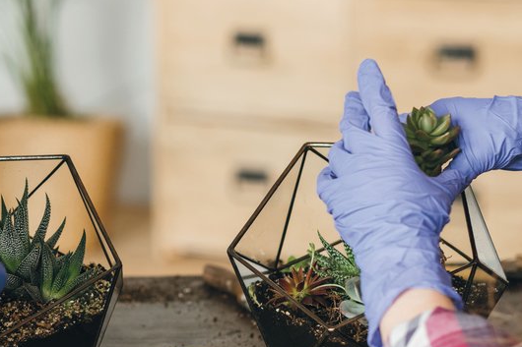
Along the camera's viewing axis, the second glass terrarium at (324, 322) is 0.945 m out.
